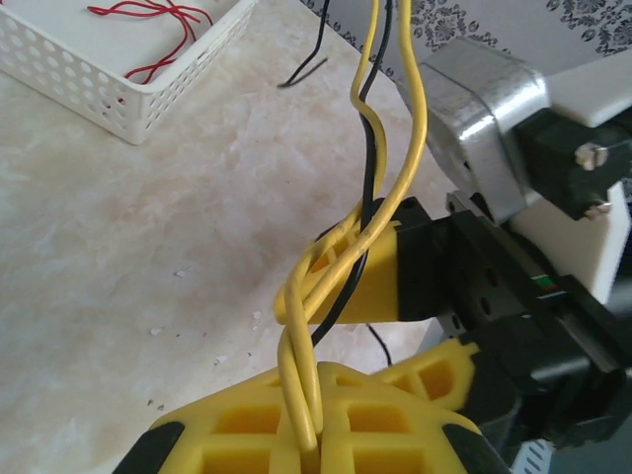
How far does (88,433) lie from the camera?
253 mm

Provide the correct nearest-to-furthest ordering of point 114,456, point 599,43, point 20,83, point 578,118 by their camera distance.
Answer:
1. point 578,118
2. point 114,456
3. point 20,83
4. point 599,43

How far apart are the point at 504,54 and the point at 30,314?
315mm

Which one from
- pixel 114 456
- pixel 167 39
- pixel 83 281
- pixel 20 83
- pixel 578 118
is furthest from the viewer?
pixel 167 39

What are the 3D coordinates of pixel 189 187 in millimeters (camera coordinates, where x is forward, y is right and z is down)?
(364, -113, -50)

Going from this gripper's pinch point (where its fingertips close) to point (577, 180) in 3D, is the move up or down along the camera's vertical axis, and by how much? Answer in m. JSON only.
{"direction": "up", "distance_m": 0.048}

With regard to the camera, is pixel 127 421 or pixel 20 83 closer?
pixel 127 421

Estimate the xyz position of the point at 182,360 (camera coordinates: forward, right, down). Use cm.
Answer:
(29.5, -9.7, 9.2)

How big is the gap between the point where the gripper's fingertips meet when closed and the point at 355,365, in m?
0.272

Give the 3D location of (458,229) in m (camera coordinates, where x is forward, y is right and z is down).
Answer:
(0.150, 0.058, -0.004)

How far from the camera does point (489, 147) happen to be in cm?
9.6

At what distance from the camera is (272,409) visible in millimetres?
72

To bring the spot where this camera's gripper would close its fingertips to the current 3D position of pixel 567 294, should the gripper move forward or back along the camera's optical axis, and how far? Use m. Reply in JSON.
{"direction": "forward", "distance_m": 0.025}

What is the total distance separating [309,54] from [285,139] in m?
0.170

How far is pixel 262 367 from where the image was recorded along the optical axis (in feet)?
1.040

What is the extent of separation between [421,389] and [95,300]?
262 millimetres

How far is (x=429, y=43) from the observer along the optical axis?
23.38 inches

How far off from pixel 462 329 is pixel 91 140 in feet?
1.121

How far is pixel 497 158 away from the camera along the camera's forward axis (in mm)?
99

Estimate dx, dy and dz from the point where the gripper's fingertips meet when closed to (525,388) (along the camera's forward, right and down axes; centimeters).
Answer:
(0.7, 5.6, 0.5)

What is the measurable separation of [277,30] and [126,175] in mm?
316

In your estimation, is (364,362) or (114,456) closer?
(114,456)

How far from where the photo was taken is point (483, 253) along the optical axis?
13.6 cm

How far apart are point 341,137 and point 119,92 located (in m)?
0.260

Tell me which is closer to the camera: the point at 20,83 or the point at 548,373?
the point at 548,373

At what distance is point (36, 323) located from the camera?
10.55 inches

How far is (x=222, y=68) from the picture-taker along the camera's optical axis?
1.484 feet
